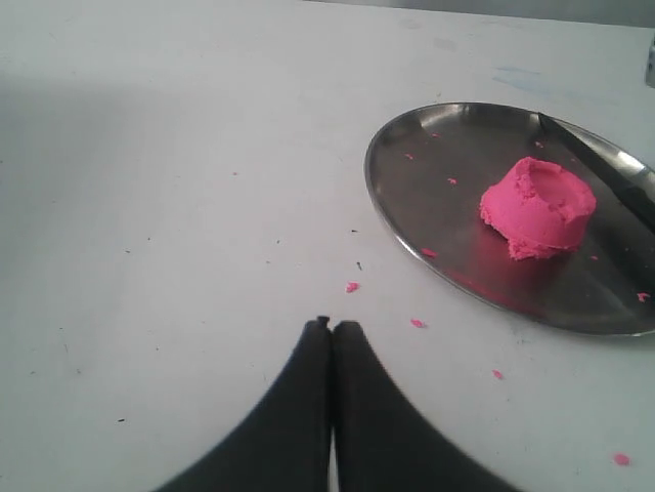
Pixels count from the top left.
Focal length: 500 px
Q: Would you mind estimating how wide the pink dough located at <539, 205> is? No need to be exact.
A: 7 centimetres
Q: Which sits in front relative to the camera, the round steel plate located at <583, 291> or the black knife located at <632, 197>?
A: the round steel plate
